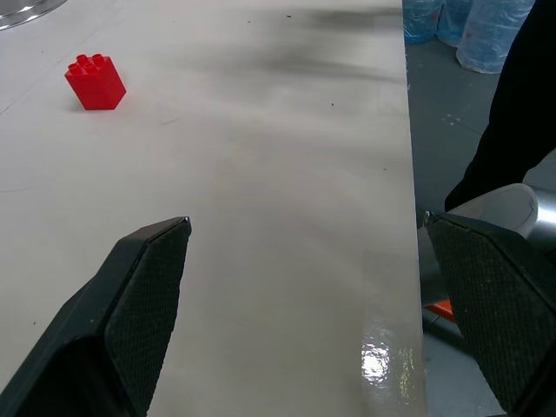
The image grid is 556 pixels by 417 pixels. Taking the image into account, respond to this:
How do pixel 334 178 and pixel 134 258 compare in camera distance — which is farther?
pixel 334 178

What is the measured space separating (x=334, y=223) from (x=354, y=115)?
114 mm

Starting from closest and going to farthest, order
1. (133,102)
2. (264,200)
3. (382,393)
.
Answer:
(382,393)
(264,200)
(133,102)

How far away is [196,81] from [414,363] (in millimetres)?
304

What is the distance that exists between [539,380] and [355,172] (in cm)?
19.1

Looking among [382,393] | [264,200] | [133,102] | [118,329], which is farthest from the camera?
[133,102]

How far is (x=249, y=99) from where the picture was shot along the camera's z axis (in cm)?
31.0

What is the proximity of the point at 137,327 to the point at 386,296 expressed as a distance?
14.9cm

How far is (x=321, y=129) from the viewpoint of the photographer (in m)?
0.275

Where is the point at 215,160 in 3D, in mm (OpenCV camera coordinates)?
(-49, -38, 264)

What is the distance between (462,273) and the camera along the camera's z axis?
8.4 centimetres

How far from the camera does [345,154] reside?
0.836ft

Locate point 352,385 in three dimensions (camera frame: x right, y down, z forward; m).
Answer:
(0.035, 0.083, 0.160)

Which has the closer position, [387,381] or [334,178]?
[387,381]

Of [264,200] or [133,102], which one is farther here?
[133,102]

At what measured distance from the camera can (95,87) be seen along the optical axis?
0.302 meters

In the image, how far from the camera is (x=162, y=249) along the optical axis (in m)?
0.080

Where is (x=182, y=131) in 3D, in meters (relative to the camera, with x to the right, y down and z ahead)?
(-0.081, -0.066, 0.291)

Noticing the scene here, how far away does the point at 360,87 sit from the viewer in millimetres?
308

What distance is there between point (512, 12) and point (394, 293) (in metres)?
1.304

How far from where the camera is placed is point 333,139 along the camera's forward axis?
10.50 inches

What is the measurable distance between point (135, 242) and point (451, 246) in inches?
3.08

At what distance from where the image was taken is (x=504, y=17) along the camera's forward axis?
1.095 m
